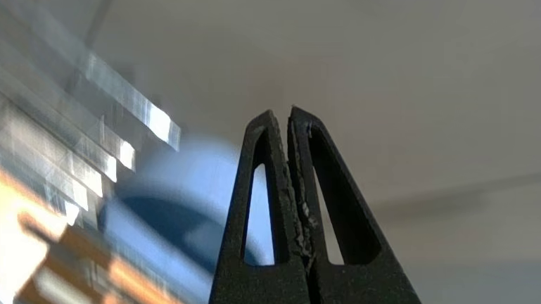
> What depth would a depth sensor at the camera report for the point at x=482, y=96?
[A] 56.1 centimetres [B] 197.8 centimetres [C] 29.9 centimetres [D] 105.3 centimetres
C
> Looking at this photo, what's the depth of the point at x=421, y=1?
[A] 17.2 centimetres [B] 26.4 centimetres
B
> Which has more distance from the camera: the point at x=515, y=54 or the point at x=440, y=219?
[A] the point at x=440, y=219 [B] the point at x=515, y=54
A
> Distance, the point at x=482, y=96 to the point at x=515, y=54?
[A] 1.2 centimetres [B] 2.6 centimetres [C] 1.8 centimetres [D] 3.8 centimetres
D
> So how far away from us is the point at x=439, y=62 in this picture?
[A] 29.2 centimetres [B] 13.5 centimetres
A
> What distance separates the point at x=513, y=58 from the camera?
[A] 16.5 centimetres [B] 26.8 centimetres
B
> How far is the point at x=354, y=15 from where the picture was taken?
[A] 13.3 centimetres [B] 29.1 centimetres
B
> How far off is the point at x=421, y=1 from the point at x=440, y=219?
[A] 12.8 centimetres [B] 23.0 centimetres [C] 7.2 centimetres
B
